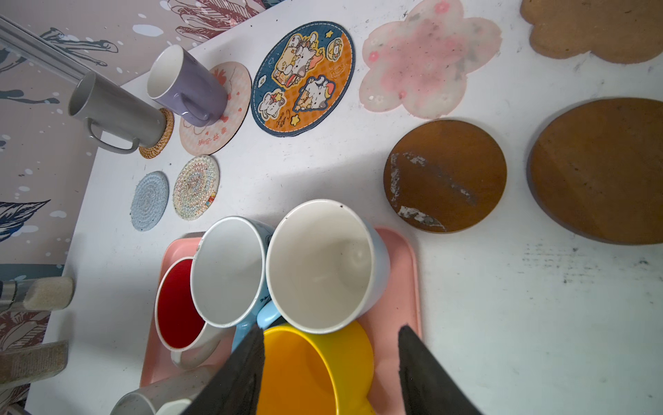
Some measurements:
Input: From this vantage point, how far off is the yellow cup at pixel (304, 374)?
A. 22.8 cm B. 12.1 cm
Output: A
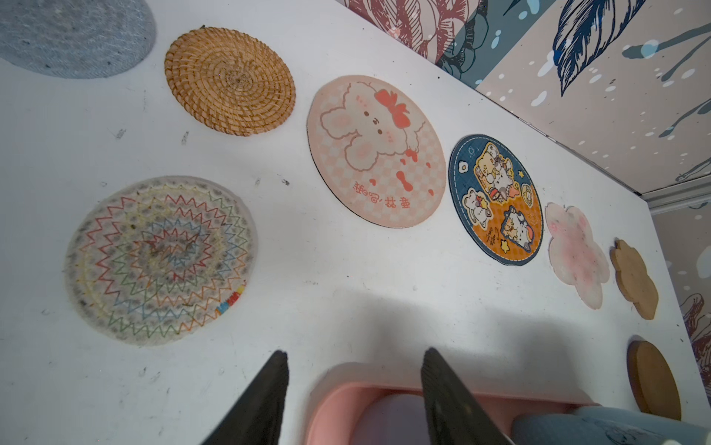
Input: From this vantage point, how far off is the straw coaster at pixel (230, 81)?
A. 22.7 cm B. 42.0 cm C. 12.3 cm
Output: A
